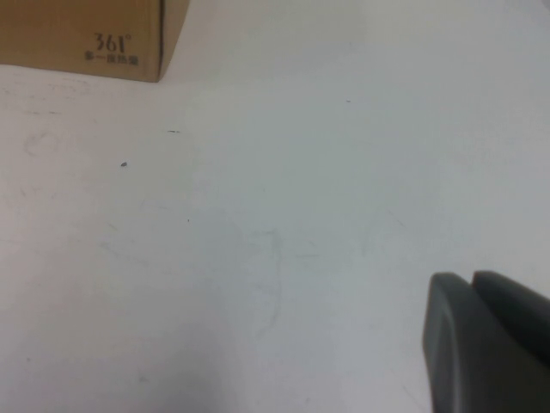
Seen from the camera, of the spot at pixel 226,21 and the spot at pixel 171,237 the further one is the spot at pixel 226,21.
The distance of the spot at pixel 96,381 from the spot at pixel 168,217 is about ten centimetres.
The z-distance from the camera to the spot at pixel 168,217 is twenty-nine centimetres.
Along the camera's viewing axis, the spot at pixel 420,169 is thirty-four centimetres out.
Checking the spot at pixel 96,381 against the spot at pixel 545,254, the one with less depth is the spot at pixel 96,381.
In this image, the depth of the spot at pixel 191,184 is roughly thirty-one centimetres.
